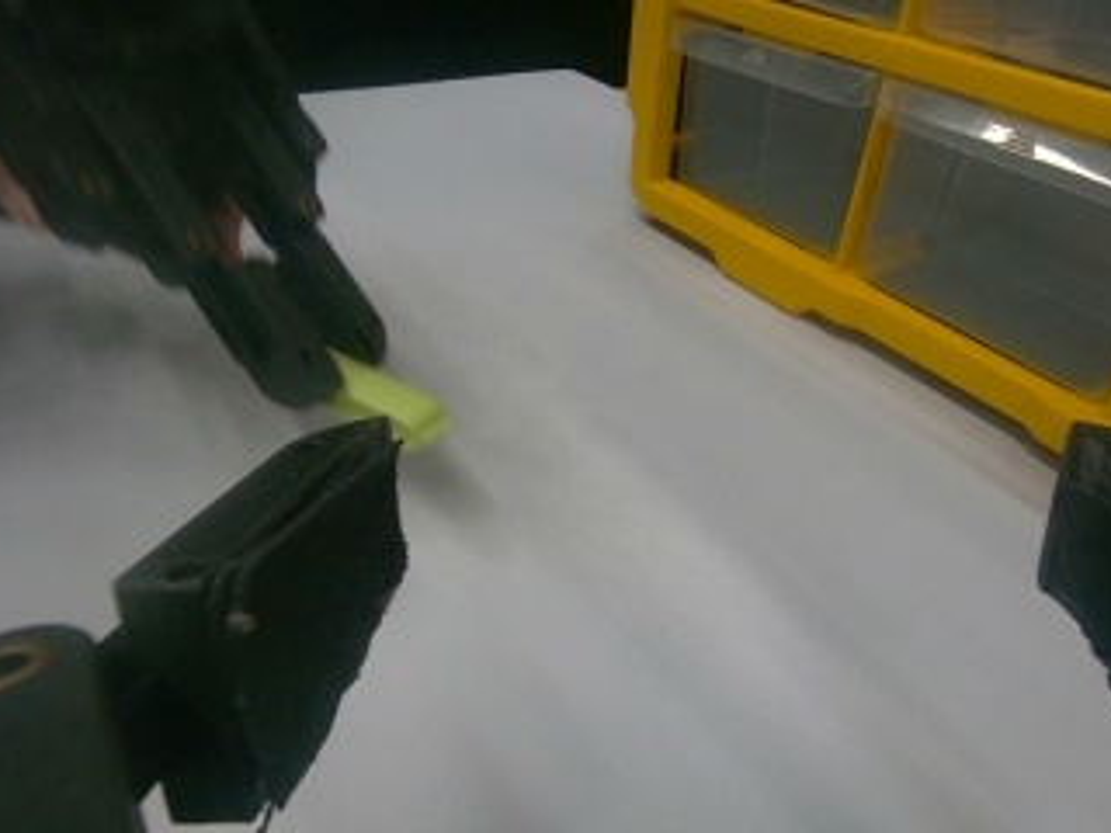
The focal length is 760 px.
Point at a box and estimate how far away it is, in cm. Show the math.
Location: (1032, 234)
Edge pixels: (985, 341), (1055, 130)
Size in pixels = √((1055 - 985)² + (341 - 130)²) = 222 px
True size ≈ 7.9 cm
Depth = focal length · true size / size in pixels = 760 · 7.9 / 222 = 27.0 cm
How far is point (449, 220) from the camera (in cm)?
39.4
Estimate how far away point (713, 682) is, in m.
0.189
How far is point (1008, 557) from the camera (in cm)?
23.5
